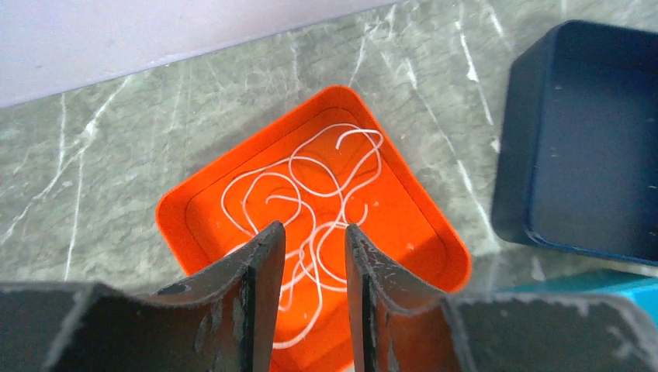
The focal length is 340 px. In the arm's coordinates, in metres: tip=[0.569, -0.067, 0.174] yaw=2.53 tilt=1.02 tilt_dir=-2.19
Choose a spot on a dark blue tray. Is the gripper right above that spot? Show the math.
Dark blue tray: at (576, 191)
Where the gripper would land: (320, 230)
Error right in the picture ≈ 0.239 m
Error up in the picture ≈ 0.038 m
Picture right, in the arm's axes = (cos(yaw), sin(yaw)) = (cos(2.53), sin(2.53)) = (-0.819, 0.574)
Picture up, in the arm's axes = (-sin(yaw), cos(yaw)) = (-0.574, -0.819)
Move = error right × picture right + error up × picture up = 0.239 × (-0.819, 0.574) + 0.038 × (-0.574, -0.819) = (-0.218, 0.106) m
Goal = tip + move = (0.569, -0.067) + (-0.218, 0.106) = (0.351, 0.039) m
Length of the move = √((-0.218)² + 0.106²) = 0.242 m
Lined up (within 0.02 m)? 0.242 ≥ 0.02, so no
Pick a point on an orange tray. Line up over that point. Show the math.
Orange tray: at (407, 228)
Where the gripper would land: (320, 230)
Error right in the picture ≈ 0.080 m
Error up in the picture ≈ 0.003 m
Picture right, in the arm's axes = (cos(yaw), sin(yaw)) = (cos(2.53), sin(2.53)) = (-0.819, 0.574)
Picture up, in the arm's axes = (-sin(yaw), cos(yaw)) = (-0.574, -0.819)
Move = error right × picture right + error up × picture up = 0.080 × (-0.819, 0.574) + 0.003 × (-0.574, -0.819) = (-0.067, 0.043) m
Goal = tip + move = (0.569, -0.067) + (-0.067, 0.043) = (0.502, -0.024) m
Length of the move = √((-0.067)² + 0.043²) = 0.080 m
Lined up before moving (within 0.02 m)? 0.080 ≥ 0.02, so no
